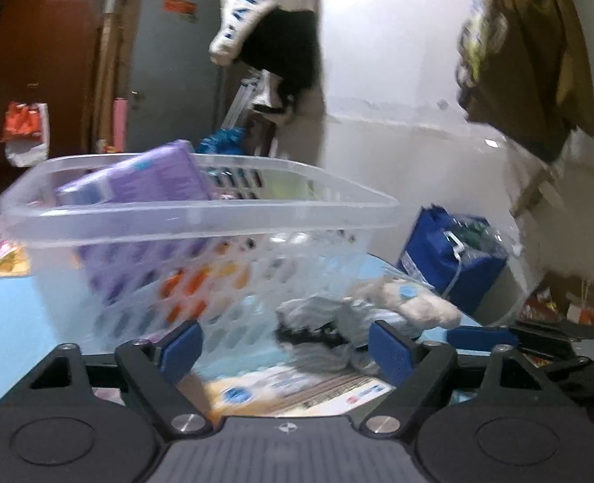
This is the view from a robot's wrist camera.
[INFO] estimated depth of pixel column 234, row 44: 1046 mm.
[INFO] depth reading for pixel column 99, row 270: 149 mm.
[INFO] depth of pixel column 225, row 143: 1665 mm.
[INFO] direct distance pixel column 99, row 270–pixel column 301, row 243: 123 mm.
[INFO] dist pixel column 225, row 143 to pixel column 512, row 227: 1424 mm.
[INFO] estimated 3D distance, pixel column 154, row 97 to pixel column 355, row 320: 2596 mm.
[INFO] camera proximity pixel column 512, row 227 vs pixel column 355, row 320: Pixel column 355, row 320.
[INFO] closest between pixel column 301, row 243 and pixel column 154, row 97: Pixel column 301, row 243.
